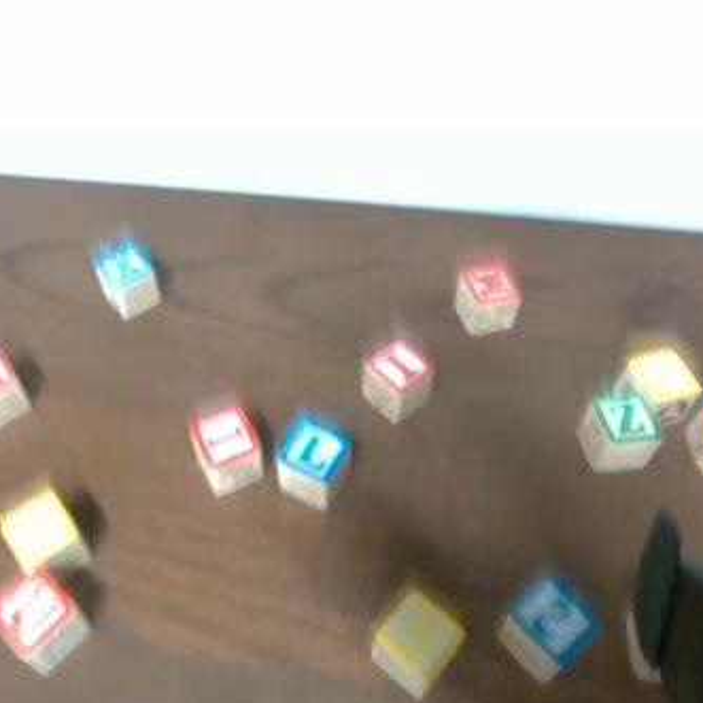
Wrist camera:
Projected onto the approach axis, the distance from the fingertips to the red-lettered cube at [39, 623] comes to 168 mm.
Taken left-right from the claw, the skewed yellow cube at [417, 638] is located 60 mm right.
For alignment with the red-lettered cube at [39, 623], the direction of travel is left.
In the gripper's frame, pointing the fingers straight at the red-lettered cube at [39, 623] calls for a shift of 112 mm left and 163 mm down.
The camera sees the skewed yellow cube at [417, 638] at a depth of 304 mm.
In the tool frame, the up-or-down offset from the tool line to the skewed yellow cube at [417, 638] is 159 mm down.
